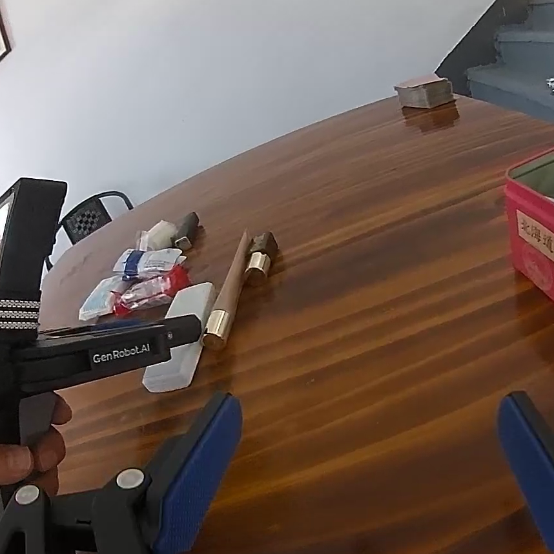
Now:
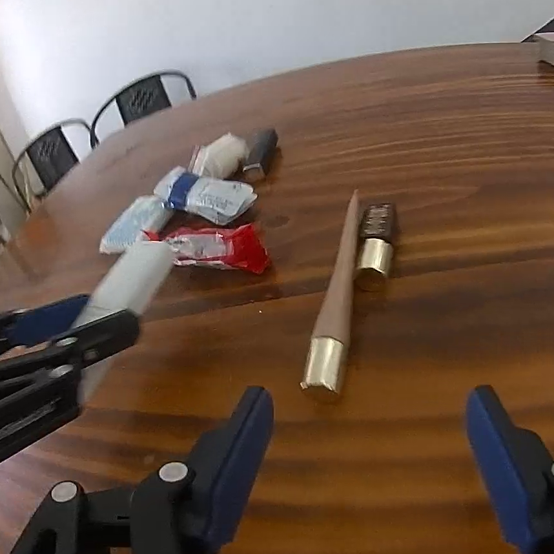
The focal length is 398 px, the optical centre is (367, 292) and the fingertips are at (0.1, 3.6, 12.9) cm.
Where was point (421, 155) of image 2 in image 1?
[297, 203]
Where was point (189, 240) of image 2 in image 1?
[142, 286]
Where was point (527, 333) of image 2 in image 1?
[353, 280]
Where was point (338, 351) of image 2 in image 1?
[226, 317]
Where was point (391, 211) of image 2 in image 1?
[268, 236]
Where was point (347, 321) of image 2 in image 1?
[234, 300]
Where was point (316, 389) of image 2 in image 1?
[209, 336]
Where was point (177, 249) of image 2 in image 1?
[134, 294]
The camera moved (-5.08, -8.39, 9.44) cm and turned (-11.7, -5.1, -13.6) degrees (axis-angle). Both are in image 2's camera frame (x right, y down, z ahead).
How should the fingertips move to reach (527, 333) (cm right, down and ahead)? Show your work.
Same point in image 1: (353, 280)
Lens distortion: small
With the camera's turn undone = (353, 280) rotated by (11.7, 5.1, 13.6) degrees = (401, 199)
Disparity in y = 199 − 333 = -134 px
Pixels from centre = 199 − 292 = -93 px
Depth = (focal length × move down − pixels from centre × move ahead) ÷ disparity = (398 × (-8.39) − (-93) × 9.44) ÷ (-134) = (-3339.22 − (-877.92)) ÷ (-134) = -2461.3 ÷ (-134) = 18.4 cm
Right of the camera ≈ 7.9 cm
Down from the camera ≈ 2.0 cm
From the fingertips = (right, down, depth) − fingertips = (7.9, 2.0, 18.4) − (0.1, 3.6, 12.9) = (7.8, -1.6, 5.5) cm
Between the fingers? no
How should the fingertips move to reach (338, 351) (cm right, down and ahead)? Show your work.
Same point in image 1: (226, 317)
Lens distortion: small
With the camera's turn undone = (226, 317) rotated by (11.7, 5.1, 13.6) degrees = (270, 207)
Disparity in y = 207 − 351 = -144 px
Pixels from centre = 207 − 292 = -85 px
Depth = (focal length × move down − pixels from centre × move ahead) ÷ disparity = (398 × (-8.39) − (-85) × 9.44) ÷ (-144) = (-3339.22 − (-802.4)) ÷ (-144) = -2536.82 ÷ (-144) = 17.6 cm
Right of the camera = (x − centre x) × depth ÷ focal length = (338 − 367) × 17.6 ÷ 398 = -1.3 cm
Down from the camera = (y − centre y) × depth ÷ focal length = (351 − 292) × 17.6 ÷ 398 = 2.6 cm
From the fingertips = (right, down, depth) − fingertips = (-1.3, 2.6, 17.6) − (0.1, 3.6, 12.9) = (-1.4, -1.0, 4.7) cm
Between the fingers? no
